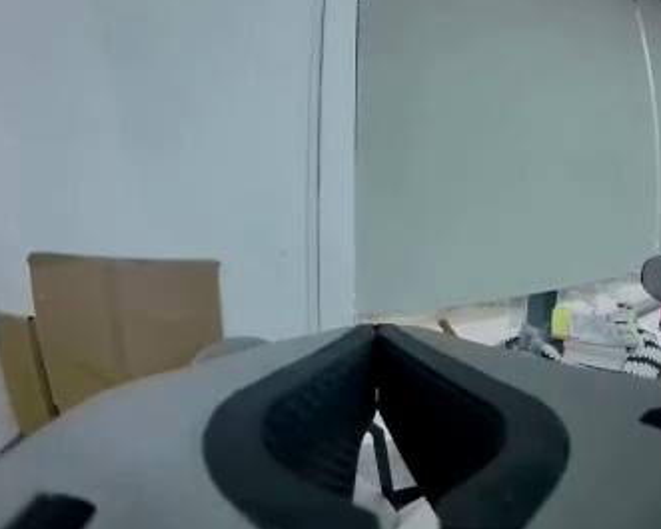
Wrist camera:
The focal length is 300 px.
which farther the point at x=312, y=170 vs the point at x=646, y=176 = The point at x=646, y=176.
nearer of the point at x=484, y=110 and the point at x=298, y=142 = The point at x=298, y=142.
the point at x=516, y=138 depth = 974 mm.
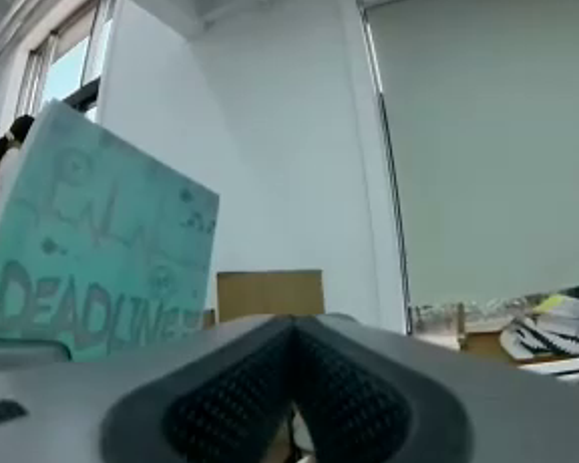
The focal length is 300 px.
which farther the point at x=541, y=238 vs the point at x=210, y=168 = The point at x=210, y=168.
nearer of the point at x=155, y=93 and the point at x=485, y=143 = The point at x=485, y=143.
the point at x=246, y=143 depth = 1725 mm.
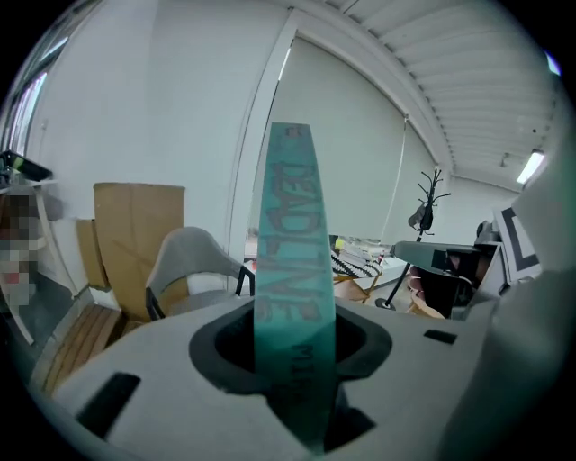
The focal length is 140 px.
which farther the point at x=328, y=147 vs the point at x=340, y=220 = The point at x=340, y=220.
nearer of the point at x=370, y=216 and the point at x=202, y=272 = The point at x=202, y=272.
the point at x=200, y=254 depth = 694 mm.
